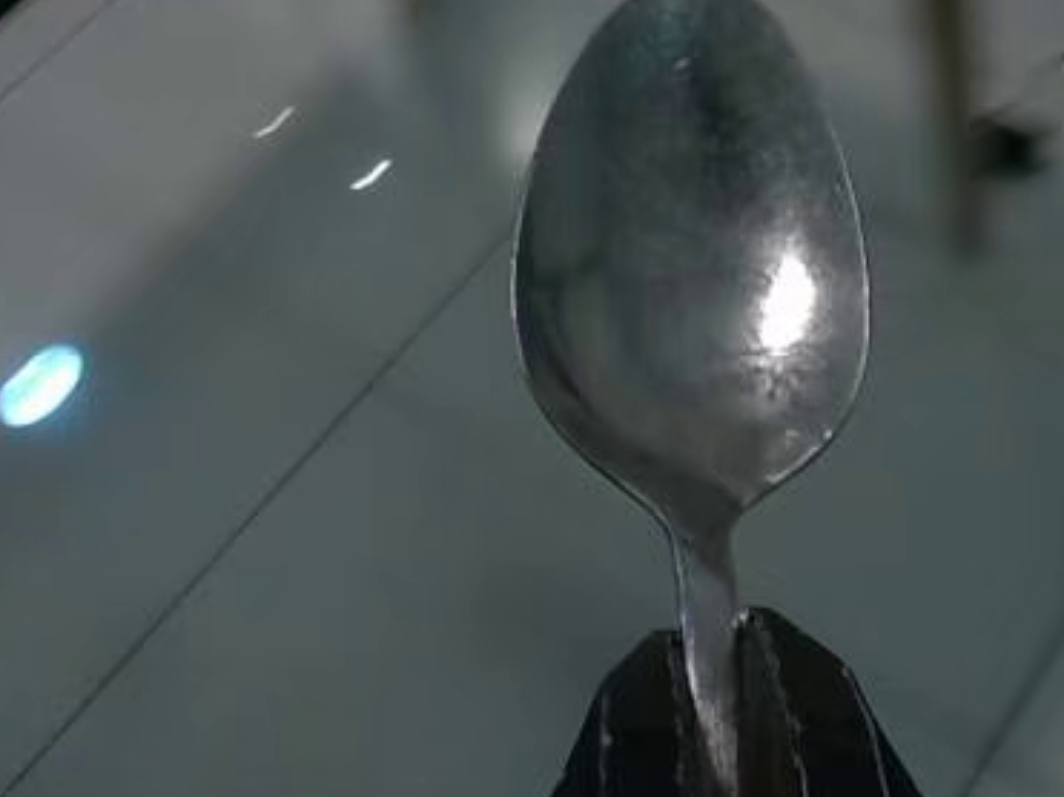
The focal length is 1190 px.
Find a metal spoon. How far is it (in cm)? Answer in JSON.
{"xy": [692, 259], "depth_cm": 12.2}
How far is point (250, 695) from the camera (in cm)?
82.6
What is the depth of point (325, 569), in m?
0.858
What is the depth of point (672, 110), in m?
0.129
